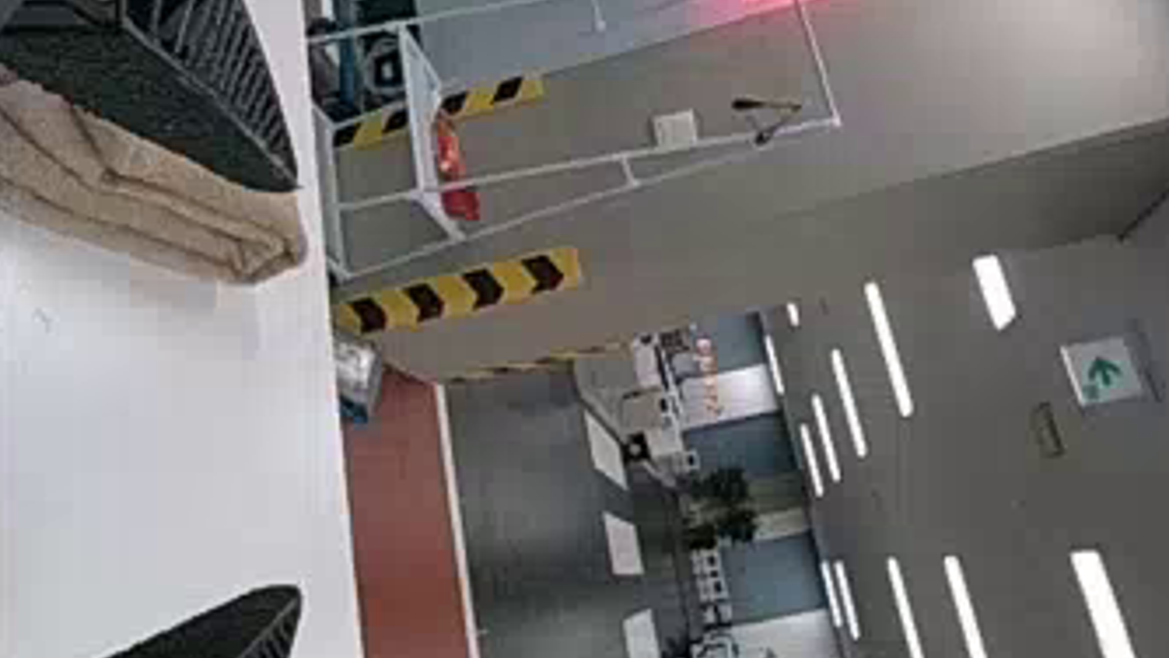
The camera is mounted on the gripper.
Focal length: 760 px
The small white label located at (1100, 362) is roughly 0.24 m across.
